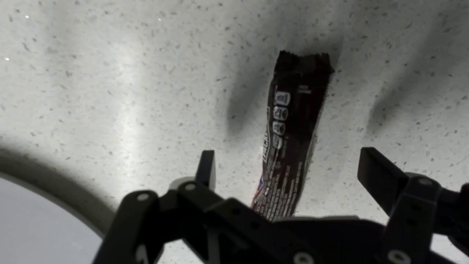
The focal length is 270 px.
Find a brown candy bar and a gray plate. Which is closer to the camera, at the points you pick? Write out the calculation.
Brown candy bar: pixel (293, 128), depth ≈ 14.9 cm
Gray plate: pixel (36, 223), depth ≈ 21.1 cm
Depths: 14.9 < 21.1
Answer: brown candy bar
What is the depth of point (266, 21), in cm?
14.9
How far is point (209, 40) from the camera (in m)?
0.153
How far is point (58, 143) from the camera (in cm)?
18.2
